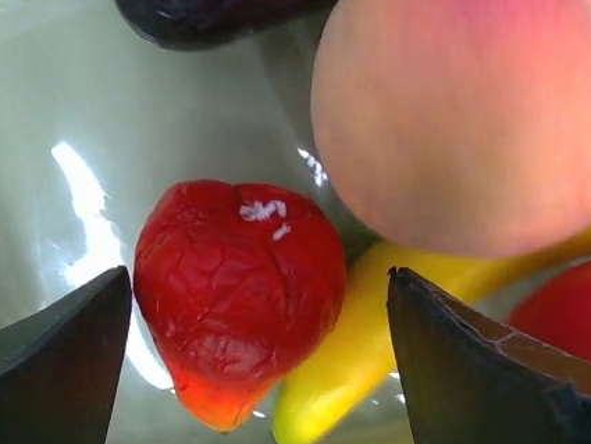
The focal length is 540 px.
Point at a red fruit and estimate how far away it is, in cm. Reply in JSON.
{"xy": [241, 274], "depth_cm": 12.3}
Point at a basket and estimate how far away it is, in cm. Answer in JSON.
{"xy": [6, 134], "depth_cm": 17.0}
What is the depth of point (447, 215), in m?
0.117
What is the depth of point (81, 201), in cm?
17.6
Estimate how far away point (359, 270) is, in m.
0.169
